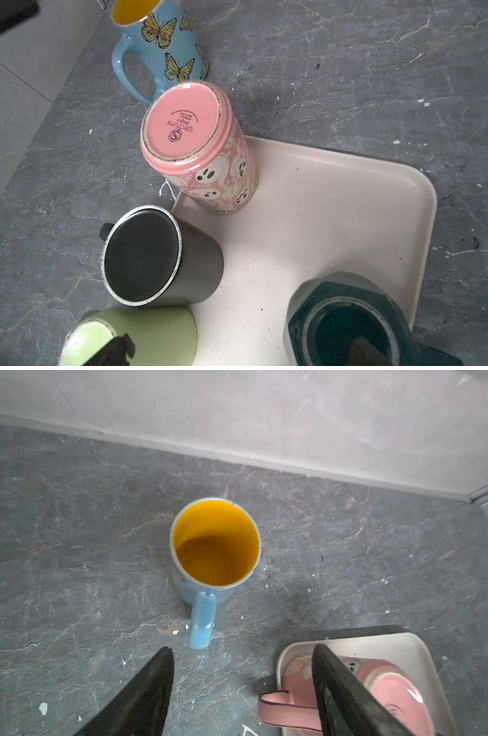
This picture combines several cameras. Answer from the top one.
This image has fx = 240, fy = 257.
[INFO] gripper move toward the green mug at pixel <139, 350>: left 0.078 metres, down 0.097 metres, forward 0.068 metres
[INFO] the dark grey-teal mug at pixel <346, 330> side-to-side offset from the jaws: right 0.060 metres
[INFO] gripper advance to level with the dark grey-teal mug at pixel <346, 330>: 0.028 metres
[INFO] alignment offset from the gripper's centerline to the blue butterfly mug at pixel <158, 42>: left 0.095 metres, up 0.126 metres
